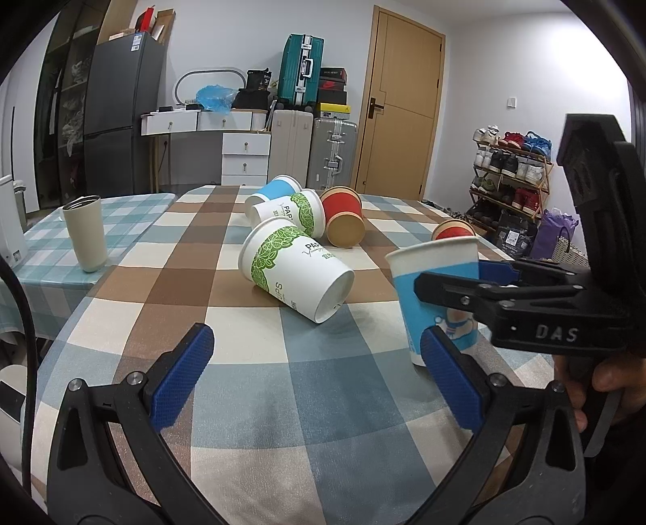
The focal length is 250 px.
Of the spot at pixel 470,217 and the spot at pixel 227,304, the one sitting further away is the spot at pixel 470,217.
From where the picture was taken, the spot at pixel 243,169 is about 1.76 m away.
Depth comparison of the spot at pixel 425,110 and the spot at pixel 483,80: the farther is the spot at pixel 425,110.
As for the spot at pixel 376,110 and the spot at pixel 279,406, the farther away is the spot at pixel 376,110.
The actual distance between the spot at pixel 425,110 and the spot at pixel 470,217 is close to 1.54 m.
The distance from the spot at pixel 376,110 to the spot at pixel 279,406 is 2.91 m.
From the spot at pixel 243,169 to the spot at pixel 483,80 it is 2.80 m.
